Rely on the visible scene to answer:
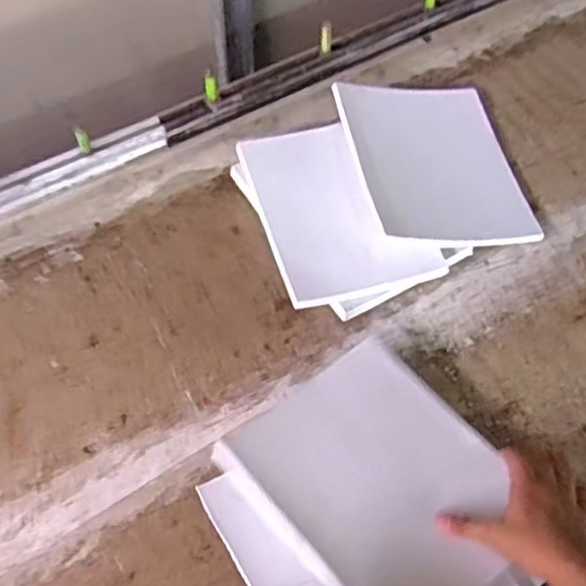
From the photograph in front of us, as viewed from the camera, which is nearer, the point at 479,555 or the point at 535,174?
the point at 479,555

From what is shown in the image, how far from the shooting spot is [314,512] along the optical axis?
0.61 meters

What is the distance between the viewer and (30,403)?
0.72 metres

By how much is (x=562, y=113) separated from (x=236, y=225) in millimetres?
491

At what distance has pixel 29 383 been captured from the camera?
0.73m

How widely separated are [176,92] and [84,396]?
30.15 inches

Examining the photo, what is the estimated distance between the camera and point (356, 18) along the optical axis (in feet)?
4.12

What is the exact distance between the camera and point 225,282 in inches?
32.26

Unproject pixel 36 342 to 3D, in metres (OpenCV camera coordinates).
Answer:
(-0.300, 0.059, 0.764)

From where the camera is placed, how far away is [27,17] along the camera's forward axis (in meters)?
1.08

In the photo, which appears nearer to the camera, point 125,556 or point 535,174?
point 125,556

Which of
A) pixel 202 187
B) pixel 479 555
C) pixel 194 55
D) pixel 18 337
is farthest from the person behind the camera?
pixel 194 55

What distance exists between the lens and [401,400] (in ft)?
2.21

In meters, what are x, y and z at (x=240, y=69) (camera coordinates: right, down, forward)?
(-0.101, -0.416, 1.338)

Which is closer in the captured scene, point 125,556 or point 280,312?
point 125,556

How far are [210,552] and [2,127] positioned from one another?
33.15 inches

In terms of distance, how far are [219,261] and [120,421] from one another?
0.784ft

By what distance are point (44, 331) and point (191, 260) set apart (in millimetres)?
197

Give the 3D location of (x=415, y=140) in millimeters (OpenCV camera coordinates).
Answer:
(159, -192, 896)

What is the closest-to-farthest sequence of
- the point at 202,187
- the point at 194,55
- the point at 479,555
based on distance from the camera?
the point at 479,555, the point at 202,187, the point at 194,55

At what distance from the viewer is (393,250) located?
0.80m

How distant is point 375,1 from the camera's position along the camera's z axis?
4.073 feet

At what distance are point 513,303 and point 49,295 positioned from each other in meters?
0.56
